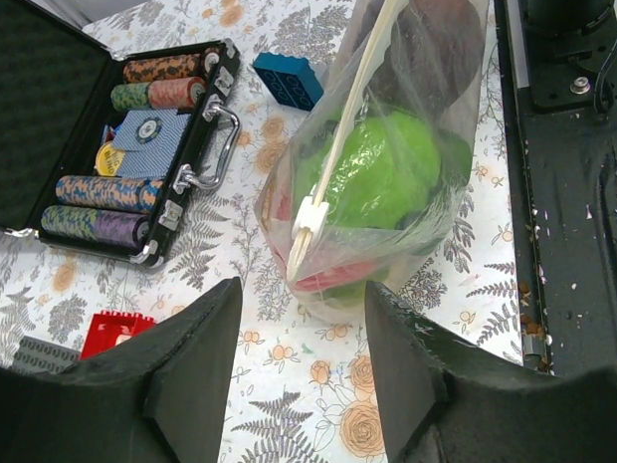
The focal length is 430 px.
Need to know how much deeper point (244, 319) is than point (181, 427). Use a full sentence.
The camera's distance to point (244, 319) is greater than its distance to point (181, 427) by 12.9in.
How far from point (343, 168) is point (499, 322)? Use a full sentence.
Point (343, 168) lies at a distance from point (499, 322) of about 8.6in.
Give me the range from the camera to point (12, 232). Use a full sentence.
Looking through the camera, point (12, 232) is about 21.1in away.
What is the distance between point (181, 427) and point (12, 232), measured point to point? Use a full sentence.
Between point (181, 427) and point (12, 232), the distance is 22.6in.
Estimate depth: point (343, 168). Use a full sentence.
Along the camera's viewing axis, point (343, 168) is 6.6in out.
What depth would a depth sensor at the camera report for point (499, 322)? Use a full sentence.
In camera coordinates, point (499, 322) has a depth of 12.5in.
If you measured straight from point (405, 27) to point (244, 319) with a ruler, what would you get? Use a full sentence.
The vector from point (405, 27) to point (244, 319) has a length of 11.8in.
